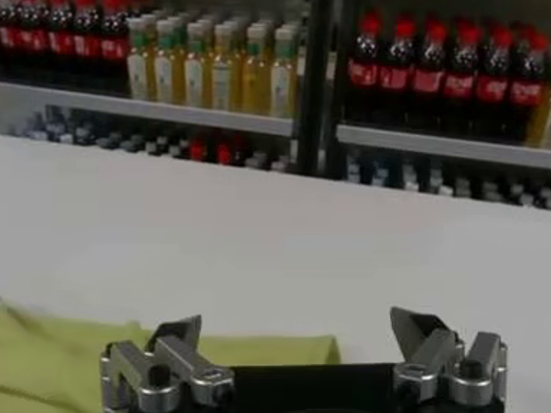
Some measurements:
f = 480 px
How far back from the lens is point (403, 227) (cm)? Digits only. 54.4
Estimate how far from the lens point (9, 66) is. Give it in cm. Digits only. 126.2
what depth is point (316, 243) at
Give it in cm. Digits only. 50.4
Compare point (376, 32) with point (432, 255): which one is closer to the camera? point (432, 255)
What distance separates point (342, 19) from the camera (cm)? Digits only. 102.0
Depth of point (119, 105) from the viewer (cm)? Digits only. 120.5
How far is point (432, 255) from point (403, 227) (cm)? Digits only. 6.0
